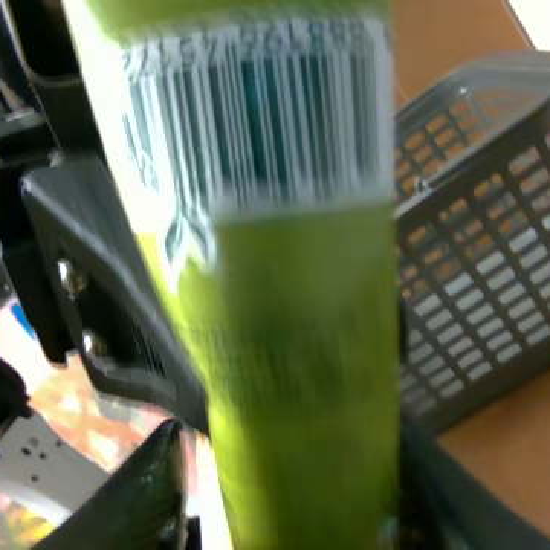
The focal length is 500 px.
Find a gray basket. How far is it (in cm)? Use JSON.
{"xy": [511, 252], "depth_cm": 47.4}
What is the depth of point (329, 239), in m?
0.061
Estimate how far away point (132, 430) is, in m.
1.120
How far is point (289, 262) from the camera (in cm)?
6.1
